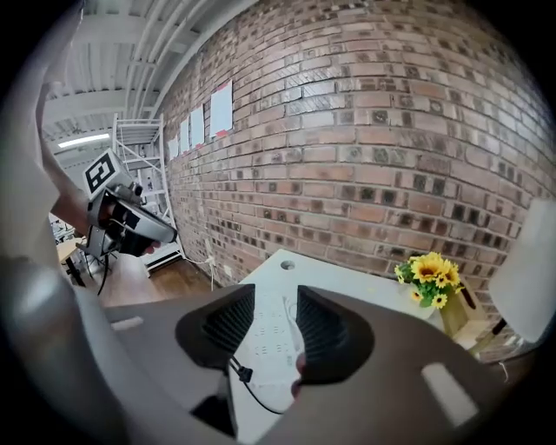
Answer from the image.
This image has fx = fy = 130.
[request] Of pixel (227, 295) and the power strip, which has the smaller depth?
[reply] pixel (227, 295)
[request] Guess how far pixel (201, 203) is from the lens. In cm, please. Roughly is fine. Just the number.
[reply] 94
